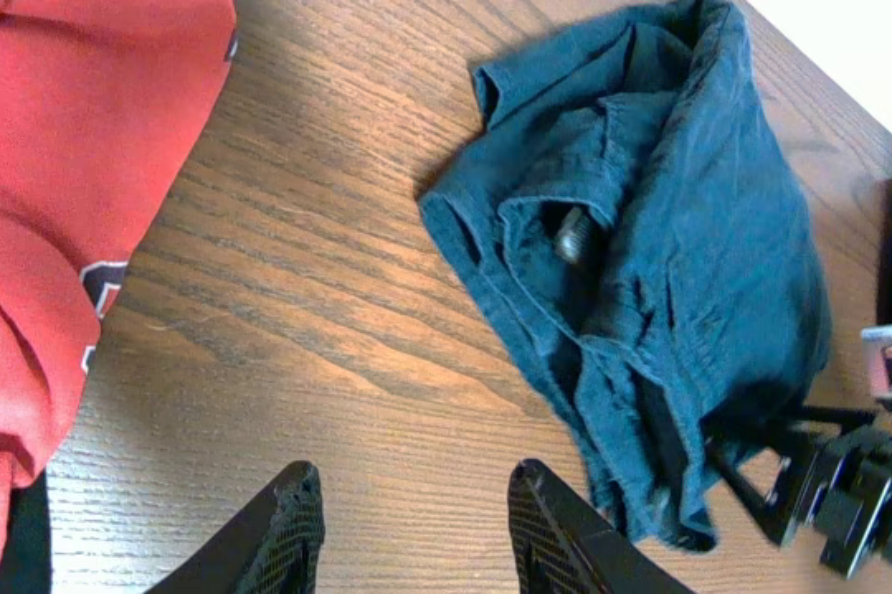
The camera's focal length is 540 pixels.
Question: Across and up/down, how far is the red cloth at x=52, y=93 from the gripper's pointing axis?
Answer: 115 mm to the left, then 56 mm up

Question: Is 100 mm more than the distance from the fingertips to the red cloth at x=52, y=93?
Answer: no

